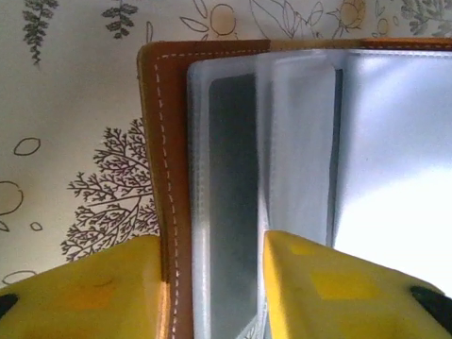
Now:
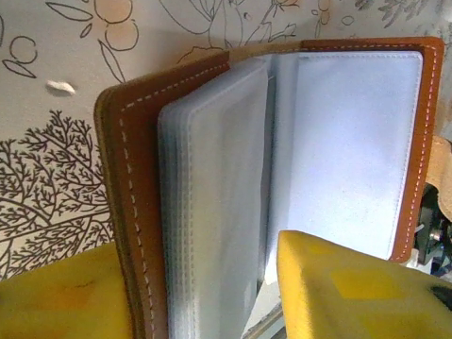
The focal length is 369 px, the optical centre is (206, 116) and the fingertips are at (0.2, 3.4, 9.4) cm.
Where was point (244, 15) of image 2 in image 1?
[317, 34]
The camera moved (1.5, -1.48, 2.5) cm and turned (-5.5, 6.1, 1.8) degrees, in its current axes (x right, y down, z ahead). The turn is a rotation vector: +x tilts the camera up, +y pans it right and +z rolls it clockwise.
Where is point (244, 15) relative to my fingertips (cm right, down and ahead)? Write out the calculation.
In image 1: (317, 34)
Lens distortion: small
Corrected for the turn = (317, 34) rotated by (5.5, -6.1, -1.8) degrees = (274, -4)
Parallax in x = 274 - 244 = 30 px
Pixels from centre = 274 - 206 = 68 px
Depth = (focal length * move right - pixels from centre * move ahead) / parallax = (369 * 1.5 - 68 * 2.5) / 30 = (553.5 - 170) / 30 = 383.5 / 30 = 12.8 cm
Right of the camera = (x - centre x) * depth / focal length = (244 - 206) * 12.8 / 369 = 1.3 cm
Down from the camera = (y - centre y) * depth / focal length = (15 - 116) * 12.8 / 369 = -3.5 cm
Offset = (right, down, depth) - fingertips = (1.3, -3.5, 12.8) - (0.2, 3.4, 9.4) = (1.1, -6.9, 3.4) cm
Would the fingertips close on that exact spot? no
